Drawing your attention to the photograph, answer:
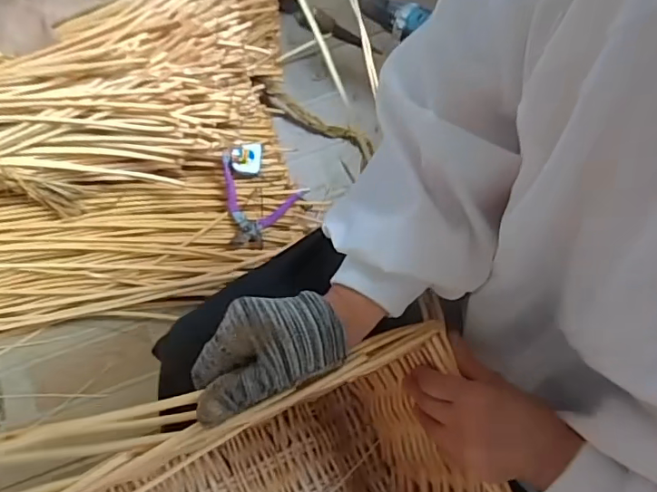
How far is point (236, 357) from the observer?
0.32 metres

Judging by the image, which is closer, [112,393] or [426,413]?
[426,413]

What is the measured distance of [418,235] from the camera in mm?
348

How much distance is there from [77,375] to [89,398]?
47mm

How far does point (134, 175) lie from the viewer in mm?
907

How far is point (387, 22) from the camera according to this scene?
2.934 ft

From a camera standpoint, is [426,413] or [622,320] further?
[426,413]

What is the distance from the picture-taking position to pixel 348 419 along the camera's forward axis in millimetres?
549

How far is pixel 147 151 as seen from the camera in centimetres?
85.0

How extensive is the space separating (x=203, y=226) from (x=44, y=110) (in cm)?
28.0

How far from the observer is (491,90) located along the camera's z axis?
1.138 ft

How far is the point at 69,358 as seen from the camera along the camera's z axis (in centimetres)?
92.1

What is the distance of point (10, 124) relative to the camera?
838 millimetres

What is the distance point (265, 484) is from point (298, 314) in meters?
0.27

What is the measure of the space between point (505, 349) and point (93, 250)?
74.6 centimetres

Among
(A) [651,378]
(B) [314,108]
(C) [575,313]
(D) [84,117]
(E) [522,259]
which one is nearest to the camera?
(A) [651,378]

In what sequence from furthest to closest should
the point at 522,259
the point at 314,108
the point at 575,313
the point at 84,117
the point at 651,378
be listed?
1. the point at 314,108
2. the point at 84,117
3. the point at 522,259
4. the point at 575,313
5. the point at 651,378

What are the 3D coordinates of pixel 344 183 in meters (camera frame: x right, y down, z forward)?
(0.034, -0.115, 1.011)

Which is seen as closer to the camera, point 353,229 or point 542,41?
point 542,41

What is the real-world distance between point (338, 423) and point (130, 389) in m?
0.50

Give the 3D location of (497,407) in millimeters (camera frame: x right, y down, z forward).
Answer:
(124, 119, 355)

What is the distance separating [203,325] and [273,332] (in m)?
0.13

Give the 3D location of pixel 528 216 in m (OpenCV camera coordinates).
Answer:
(0.127, -0.018, 0.320)
